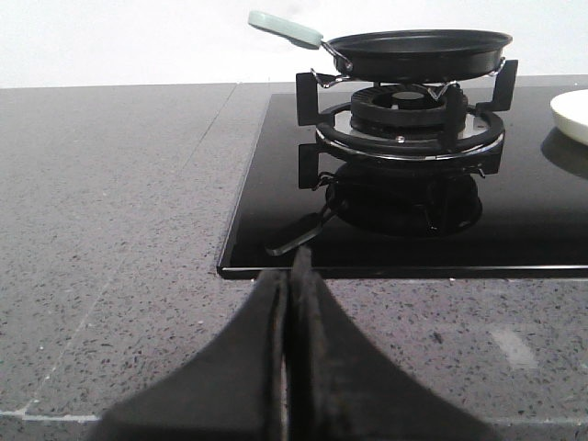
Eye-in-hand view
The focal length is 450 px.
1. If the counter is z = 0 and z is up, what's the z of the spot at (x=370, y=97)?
around 4 cm
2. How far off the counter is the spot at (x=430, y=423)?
around 10 cm
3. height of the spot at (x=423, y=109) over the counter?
around 4 cm
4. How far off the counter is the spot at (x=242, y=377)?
around 10 cm
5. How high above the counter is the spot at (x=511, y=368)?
around 0 cm
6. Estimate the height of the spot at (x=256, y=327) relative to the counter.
around 9 cm
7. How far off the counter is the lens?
around 15 cm
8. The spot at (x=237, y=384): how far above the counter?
around 10 cm
